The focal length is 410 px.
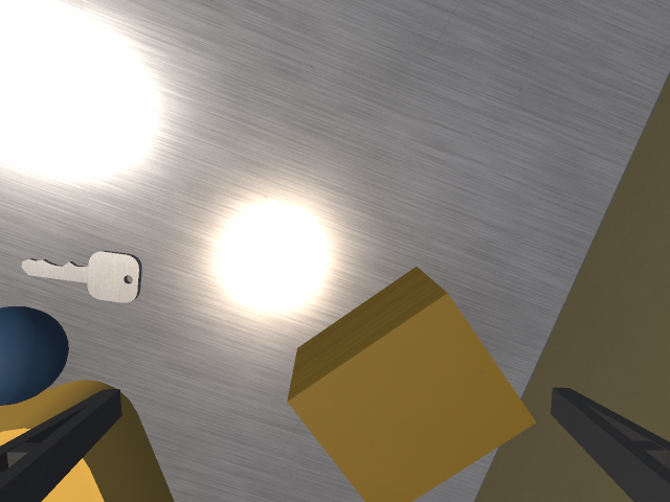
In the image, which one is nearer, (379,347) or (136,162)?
(379,347)

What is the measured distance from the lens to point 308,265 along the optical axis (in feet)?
0.613

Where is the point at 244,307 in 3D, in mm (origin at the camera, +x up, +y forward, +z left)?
(-26, 189, 42)

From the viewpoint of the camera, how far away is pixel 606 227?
65.1 centimetres

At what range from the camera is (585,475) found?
529 mm

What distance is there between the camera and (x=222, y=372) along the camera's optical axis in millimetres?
194

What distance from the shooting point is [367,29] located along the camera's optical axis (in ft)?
0.565

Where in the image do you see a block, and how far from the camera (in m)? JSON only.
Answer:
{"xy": [403, 392], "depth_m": 0.144}

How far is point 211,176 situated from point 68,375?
0.117 metres

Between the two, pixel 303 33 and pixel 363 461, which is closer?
pixel 363 461

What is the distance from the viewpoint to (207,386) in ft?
0.638

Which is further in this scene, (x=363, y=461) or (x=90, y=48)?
(x=90, y=48)

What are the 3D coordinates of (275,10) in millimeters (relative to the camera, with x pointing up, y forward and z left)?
(100, 171, 25)

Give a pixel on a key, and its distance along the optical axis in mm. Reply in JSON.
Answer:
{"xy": [97, 274], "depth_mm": 183}

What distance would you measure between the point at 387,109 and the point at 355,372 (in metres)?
0.111

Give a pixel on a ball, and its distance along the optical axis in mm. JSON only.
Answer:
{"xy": [29, 352], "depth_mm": 158}

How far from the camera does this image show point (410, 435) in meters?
0.146

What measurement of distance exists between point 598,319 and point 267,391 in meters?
0.583

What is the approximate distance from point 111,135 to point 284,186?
0.077 metres

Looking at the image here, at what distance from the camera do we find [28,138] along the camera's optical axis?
0.176m
